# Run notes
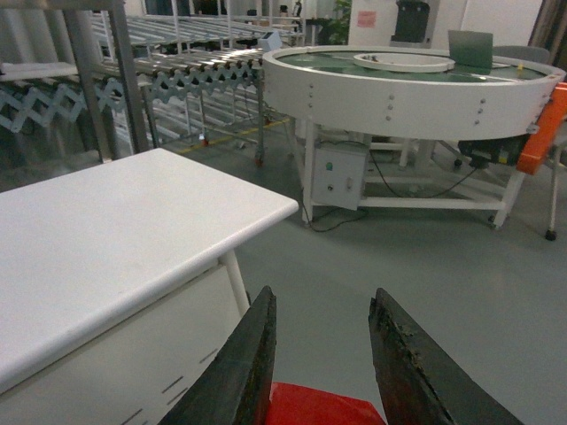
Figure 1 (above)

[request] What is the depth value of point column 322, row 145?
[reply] It's roughly 181.4cm from the lens.
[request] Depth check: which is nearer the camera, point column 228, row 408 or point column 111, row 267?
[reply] Point column 228, row 408 is nearer.
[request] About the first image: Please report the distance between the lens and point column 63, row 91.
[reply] 161.4cm from the camera.
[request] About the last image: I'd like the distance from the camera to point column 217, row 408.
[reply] 6.1cm or so.
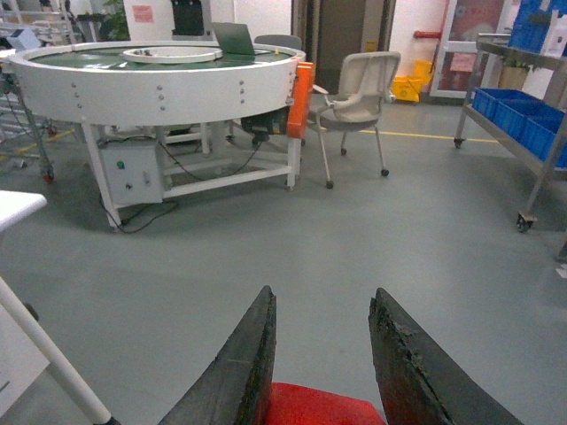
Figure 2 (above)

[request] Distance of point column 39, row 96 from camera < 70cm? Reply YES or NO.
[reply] NO
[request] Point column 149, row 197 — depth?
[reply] That's 188.5cm.
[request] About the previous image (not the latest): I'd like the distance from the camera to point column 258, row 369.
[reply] 7.7cm.
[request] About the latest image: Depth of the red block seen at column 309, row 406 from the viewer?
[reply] Close to 8.8cm.
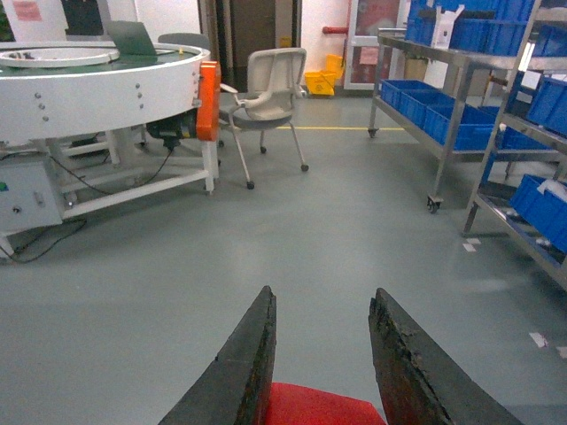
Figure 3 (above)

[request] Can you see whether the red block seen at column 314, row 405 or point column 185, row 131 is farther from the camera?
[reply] I'd go with point column 185, row 131.
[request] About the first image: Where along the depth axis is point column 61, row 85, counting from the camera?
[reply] Close to 160.4cm.
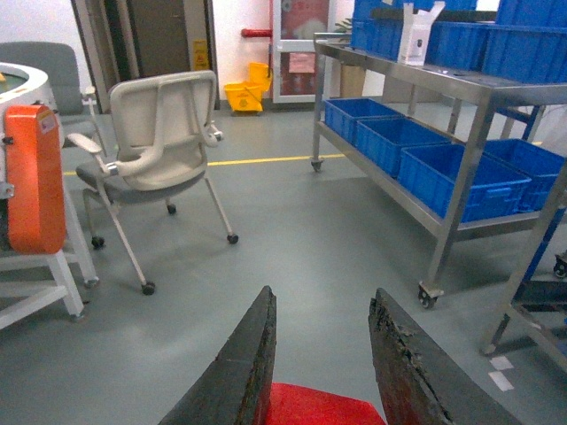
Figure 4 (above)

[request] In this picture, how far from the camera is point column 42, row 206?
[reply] Maybe 103.5cm.
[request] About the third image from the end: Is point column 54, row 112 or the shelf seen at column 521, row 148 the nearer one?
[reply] It looks like point column 54, row 112 is nearer.
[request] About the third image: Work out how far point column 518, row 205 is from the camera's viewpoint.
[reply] 166.5cm.
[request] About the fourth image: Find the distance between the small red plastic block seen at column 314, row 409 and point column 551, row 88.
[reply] It comes to 134.7cm.
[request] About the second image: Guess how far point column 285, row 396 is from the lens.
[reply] Roughly 8.9cm from the viewpoint.
